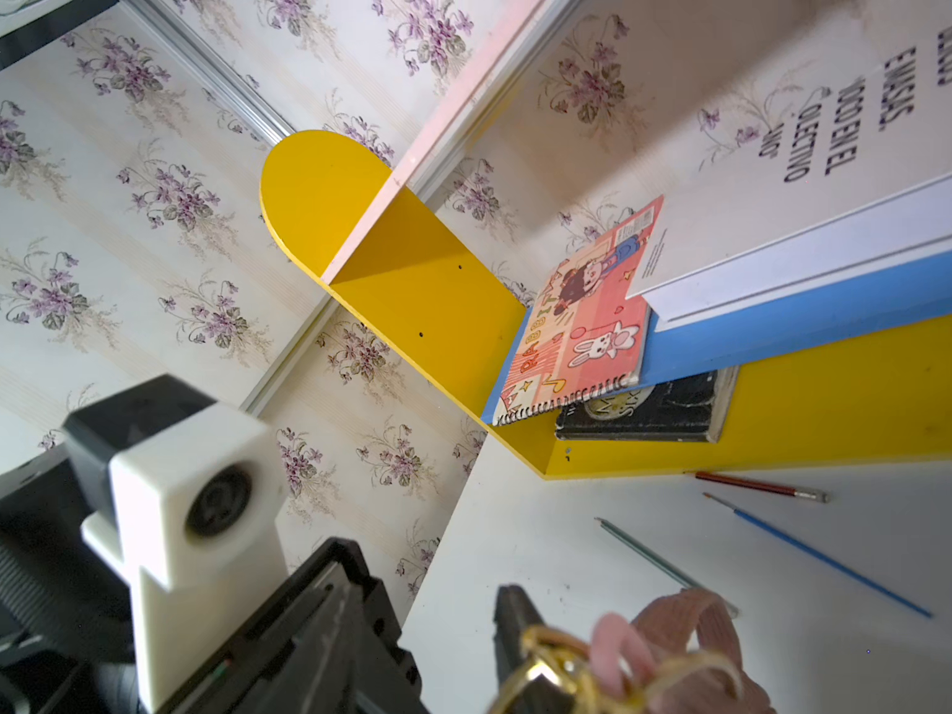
Lining my fingers up with the blue brush at pixel (825,559) takes a sideways move of 0.30 meters to the right.
The forward offset of the blue brush at pixel (825,559) from the gripper's fingertips along the gripper's axis is 0.16 meters.
